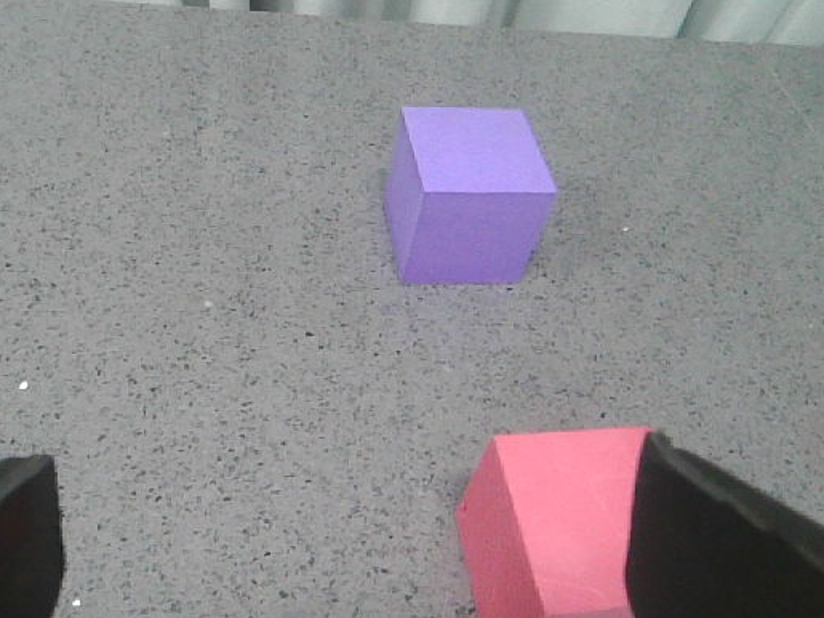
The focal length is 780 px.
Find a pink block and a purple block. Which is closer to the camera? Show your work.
Pink block: at (557, 541), depth ≈ 23.8 cm
Purple block: at (469, 192), depth ≈ 34.0 cm
Compare the depths: 23.8 < 34.0
Closer: pink block
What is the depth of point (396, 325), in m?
0.363
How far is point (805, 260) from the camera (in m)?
0.426
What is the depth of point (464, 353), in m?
0.357
